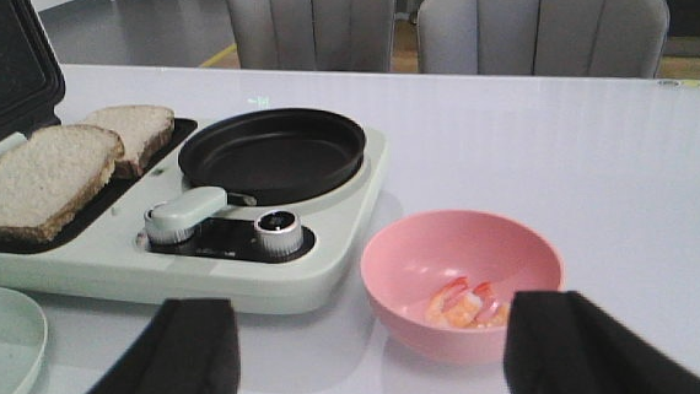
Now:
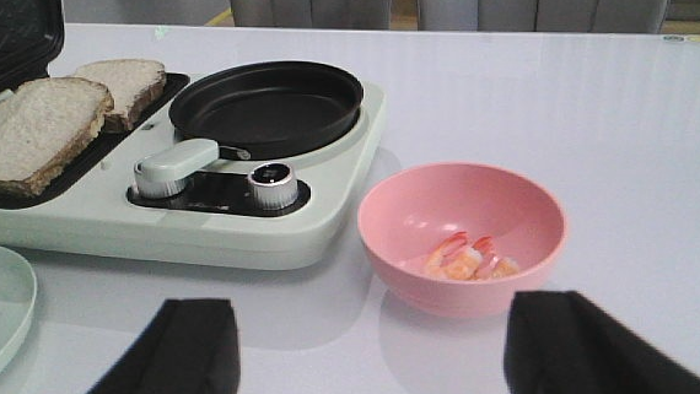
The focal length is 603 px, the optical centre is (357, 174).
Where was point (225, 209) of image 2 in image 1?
[232, 255]
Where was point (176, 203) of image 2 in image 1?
[184, 248]
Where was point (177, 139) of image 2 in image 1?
[185, 185]
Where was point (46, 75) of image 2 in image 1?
[56, 121]
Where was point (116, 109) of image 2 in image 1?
[126, 156]
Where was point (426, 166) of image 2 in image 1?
[427, 213]
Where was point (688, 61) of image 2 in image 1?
[682, 106]
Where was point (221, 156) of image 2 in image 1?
[229, 202]
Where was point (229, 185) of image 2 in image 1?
[235, 232]
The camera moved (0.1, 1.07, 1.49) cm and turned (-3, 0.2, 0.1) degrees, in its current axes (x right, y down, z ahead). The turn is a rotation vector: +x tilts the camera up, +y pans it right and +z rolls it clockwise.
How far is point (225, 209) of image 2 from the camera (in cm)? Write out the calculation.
In image 1: (232, 255)
Lens distortion: small
Corrected for the turn = (232, 255) rotated by (3, -0.2, -0.1) degrees = (231, 223)
Disparity in y = 223 - 209 = 14 px
Pixels from centre = 223 - 174 = 49 px
Depth = (focal length · move down - pixels from centre · move ahead) / disparity = (603 · 1.07 - 49 · 1.49) / 14 = (645.21 - 73.01) / 14 = 572.2 / 14 = 40.9 cm
